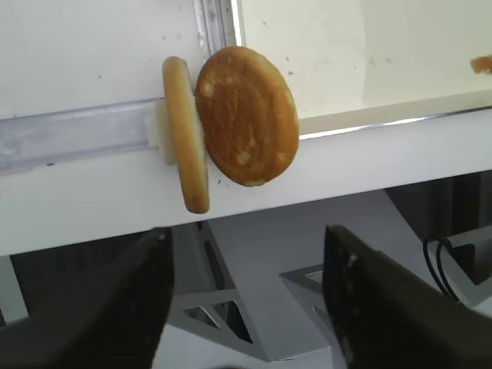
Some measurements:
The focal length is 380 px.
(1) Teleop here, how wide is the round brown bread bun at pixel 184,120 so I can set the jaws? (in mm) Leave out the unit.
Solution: 14
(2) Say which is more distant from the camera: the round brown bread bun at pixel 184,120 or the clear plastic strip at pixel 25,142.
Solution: clear plastic strip
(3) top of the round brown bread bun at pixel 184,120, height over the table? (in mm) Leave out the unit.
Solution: 98
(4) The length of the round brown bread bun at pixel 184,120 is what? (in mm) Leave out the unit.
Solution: 86
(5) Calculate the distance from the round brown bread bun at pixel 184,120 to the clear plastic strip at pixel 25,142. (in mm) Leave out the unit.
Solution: 144
